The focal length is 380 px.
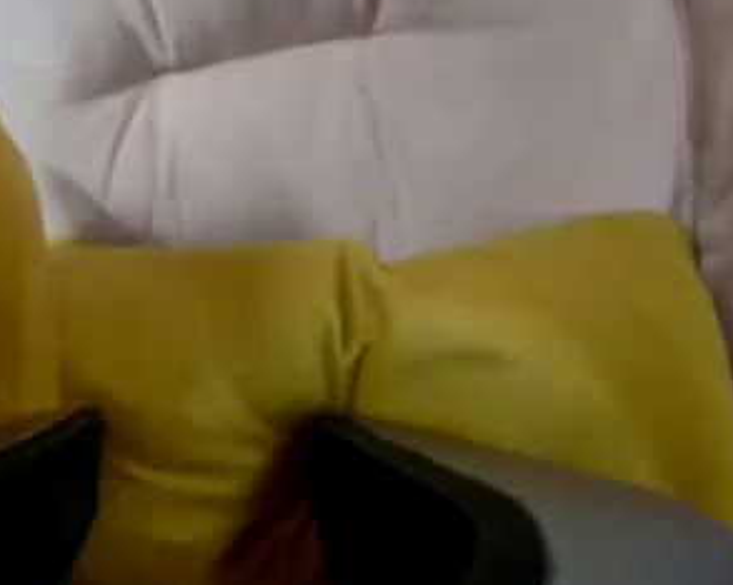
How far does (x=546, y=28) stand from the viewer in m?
0.12

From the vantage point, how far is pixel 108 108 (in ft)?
0.47

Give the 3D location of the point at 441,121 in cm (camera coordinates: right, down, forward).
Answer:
(3.3, -6.7, 14.9)

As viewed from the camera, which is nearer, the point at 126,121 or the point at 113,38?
the point at 113,38

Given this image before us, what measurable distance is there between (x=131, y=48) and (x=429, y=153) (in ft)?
0.48

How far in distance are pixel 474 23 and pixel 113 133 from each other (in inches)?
6.80

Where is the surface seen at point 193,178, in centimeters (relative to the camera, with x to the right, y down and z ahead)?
(-8.1, -5.5, 16.3)

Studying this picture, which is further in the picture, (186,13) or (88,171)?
(88,171)

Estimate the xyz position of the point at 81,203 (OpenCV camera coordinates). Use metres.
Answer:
(-0.148, -0.045, 0.157)

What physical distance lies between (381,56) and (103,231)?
0.16 m

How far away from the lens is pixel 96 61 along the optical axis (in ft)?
0.42

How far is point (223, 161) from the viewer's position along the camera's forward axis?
161 mm

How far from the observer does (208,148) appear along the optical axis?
0.526 feet

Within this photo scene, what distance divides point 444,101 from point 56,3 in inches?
7.37

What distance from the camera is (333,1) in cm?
13.3

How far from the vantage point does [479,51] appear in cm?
13.5

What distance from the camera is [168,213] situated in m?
0.17

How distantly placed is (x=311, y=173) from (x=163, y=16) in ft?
0.34

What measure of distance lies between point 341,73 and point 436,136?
0.05 metres

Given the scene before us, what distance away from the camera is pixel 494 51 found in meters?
0.13

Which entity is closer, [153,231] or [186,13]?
[186,13]
